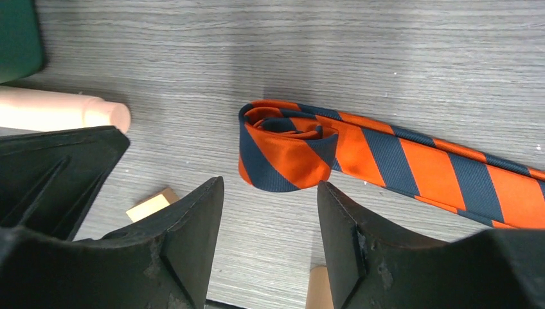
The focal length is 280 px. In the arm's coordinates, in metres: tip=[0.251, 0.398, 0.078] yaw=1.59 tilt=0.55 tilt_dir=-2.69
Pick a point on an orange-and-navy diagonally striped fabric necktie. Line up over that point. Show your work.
Orange-and-navy diagonally striped fabric necktie: pixel (303, 141)
Where the gripper would land: (273, 177)
Offset right in the picture ≈ 0.015 m
Offset up in the picture ≈ 0.021 m
Picture right, in the arm's axes = (cos(yaw), sin(yaw)) = (cos(1.59), sin(1.59)) = (-0.019, 1.000)
Picture up, in the arm's axes = (-sin(yaw), cos(yaw)) = (-1.000, -0.019)
Move = offset right × picture right + offset up × picture up = 0.015 × (-0.019, 1.000) + 0.021 × (-1.000, -0.019) = (-0.021, 0.015) m
New position = tip + move = (0.251, 0.398) + (-0.021, 0.015) = (0.230, 0.413) m
Distance to move = √((-0.021)² + 0.015²) = 0.026 m
Lined up already (within 0.02 m)? 0.026 ≥ 0.02, so no
